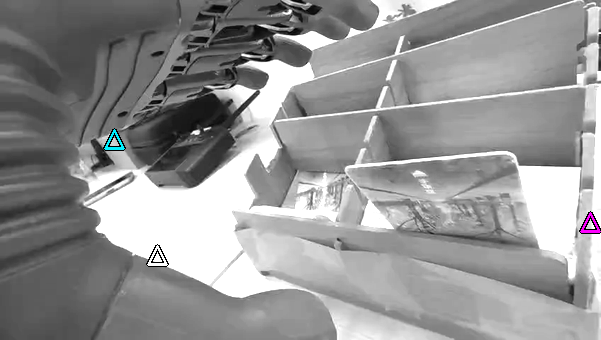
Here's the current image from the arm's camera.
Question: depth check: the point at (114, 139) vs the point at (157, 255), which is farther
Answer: the point at (114, 139)

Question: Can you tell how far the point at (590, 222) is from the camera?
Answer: 10.1 cm

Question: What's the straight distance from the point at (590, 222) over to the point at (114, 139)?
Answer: 97.1 cm

